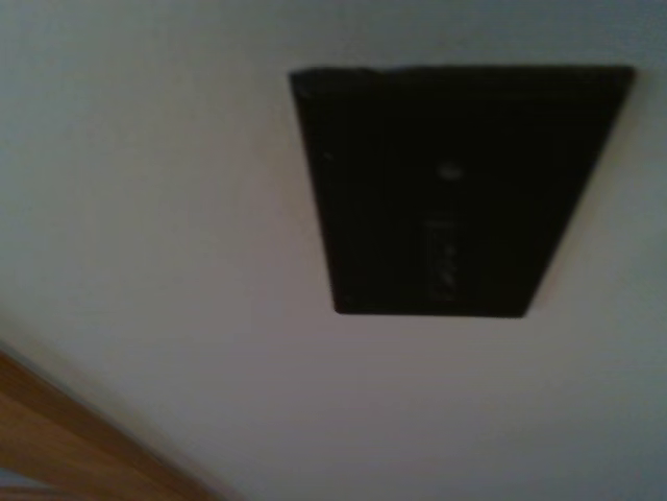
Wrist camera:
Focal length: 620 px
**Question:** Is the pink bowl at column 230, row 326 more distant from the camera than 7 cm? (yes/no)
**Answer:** I can't tell, because I don't see any pink bowl.

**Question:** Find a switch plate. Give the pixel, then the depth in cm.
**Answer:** column 459, row 188, 16.3 cm

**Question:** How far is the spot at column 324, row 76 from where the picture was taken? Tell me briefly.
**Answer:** Somewhere near 14.1 cm.

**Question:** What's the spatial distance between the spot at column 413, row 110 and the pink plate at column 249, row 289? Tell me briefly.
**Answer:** No pink plate in view, so I can't say.

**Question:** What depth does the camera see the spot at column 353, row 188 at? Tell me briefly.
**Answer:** Somewhere near 16.7 cm.

